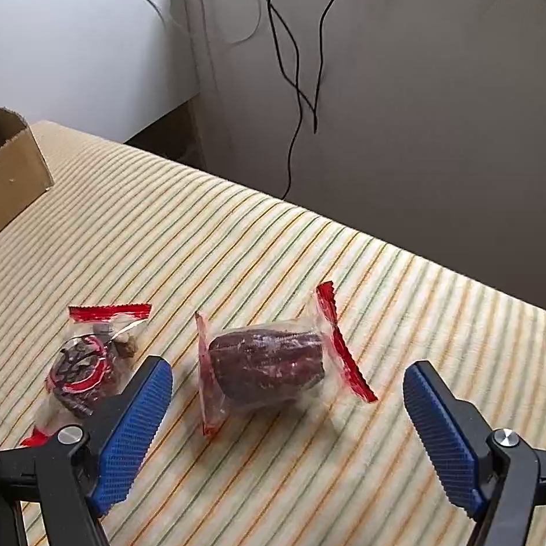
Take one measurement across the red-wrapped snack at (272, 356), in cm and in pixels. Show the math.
Real size ≈ 6.2 cm
Opposite edges: (199, 372), (345, 342)
Size in the image = √((345 - 199)² + (372 - 342)²) = 149 px
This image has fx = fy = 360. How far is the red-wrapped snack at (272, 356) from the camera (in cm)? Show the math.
Distance from the camera = focal length · real size / size in the image = 360 · 6.2 / 149 = 15.0 cm
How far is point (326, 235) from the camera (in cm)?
21.8
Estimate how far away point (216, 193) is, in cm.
24.4
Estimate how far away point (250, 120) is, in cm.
61.2
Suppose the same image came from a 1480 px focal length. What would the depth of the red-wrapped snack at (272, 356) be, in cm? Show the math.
Distance from the camera = focal length · real size / size in the image = 1480 · 6.2 / 149 = 61.6 cm
